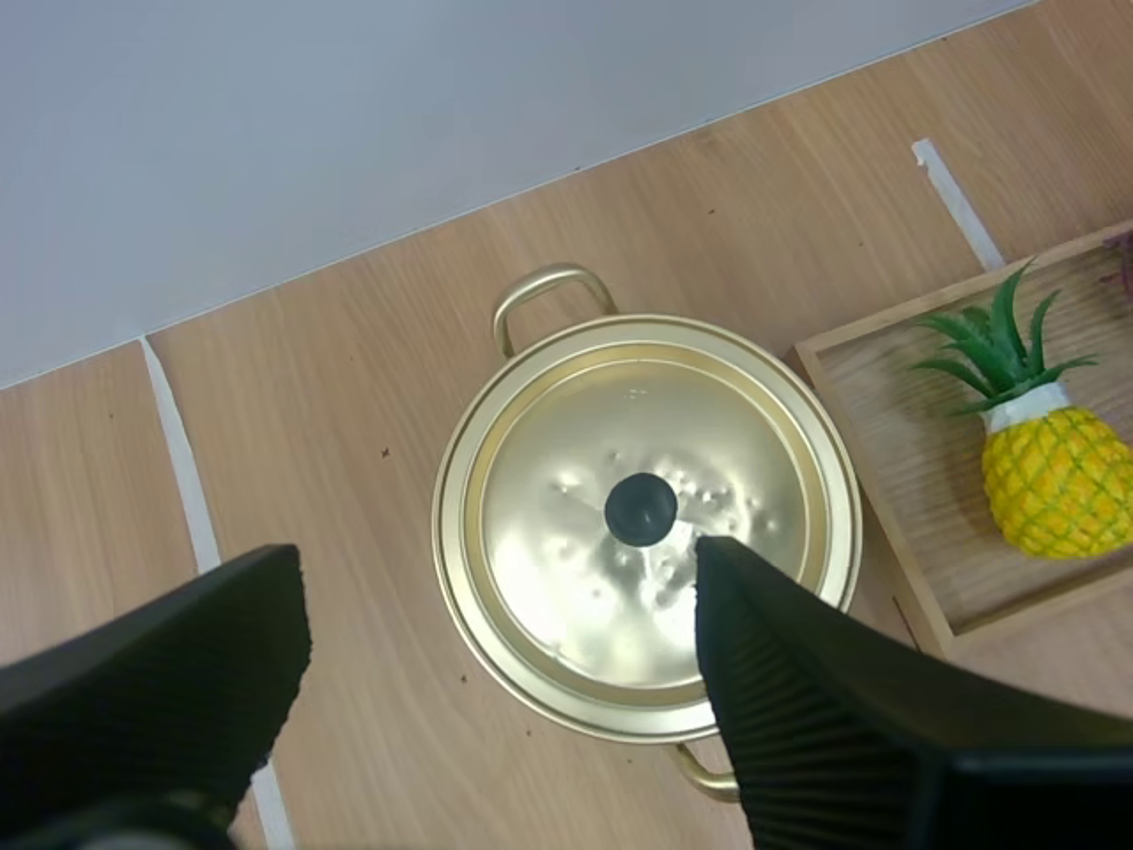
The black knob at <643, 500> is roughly 2.6 centimeters across.
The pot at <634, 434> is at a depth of 28.6 centimeters.
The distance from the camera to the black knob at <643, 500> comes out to 25.3 centimeters.
